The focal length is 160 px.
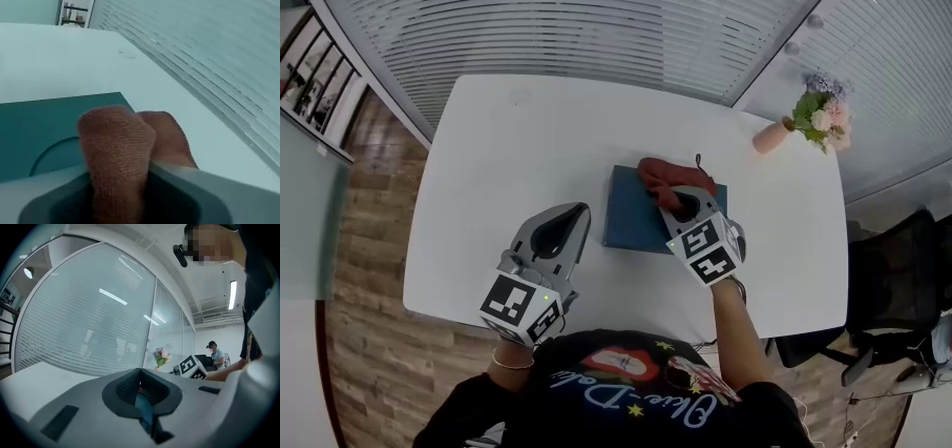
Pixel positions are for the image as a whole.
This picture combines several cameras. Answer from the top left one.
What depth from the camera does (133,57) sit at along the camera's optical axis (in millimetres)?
472

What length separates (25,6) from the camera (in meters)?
1.142

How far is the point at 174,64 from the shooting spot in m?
0.465

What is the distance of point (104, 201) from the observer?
8.1 centimetres

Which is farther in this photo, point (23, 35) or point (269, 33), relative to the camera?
point (23, 35)

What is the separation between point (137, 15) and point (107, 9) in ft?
0.777

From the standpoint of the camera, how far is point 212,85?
392 mm

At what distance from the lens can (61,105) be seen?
147mm

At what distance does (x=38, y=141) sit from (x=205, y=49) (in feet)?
1.334

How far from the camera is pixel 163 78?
1.429 feet

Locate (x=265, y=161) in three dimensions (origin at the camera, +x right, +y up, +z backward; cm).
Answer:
(27.3, -11.9, -31.6)

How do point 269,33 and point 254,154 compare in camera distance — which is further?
point 254,154

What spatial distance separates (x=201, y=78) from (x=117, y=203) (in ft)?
1.294

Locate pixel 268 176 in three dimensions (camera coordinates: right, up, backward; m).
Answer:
(0.257, -0.141, -0.284)

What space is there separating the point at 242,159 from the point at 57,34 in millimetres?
576

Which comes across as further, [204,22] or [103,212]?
[204,22]

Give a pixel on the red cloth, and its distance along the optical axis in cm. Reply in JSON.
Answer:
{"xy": [118, 159], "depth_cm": 7.7}

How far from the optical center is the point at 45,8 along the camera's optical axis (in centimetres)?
127.0
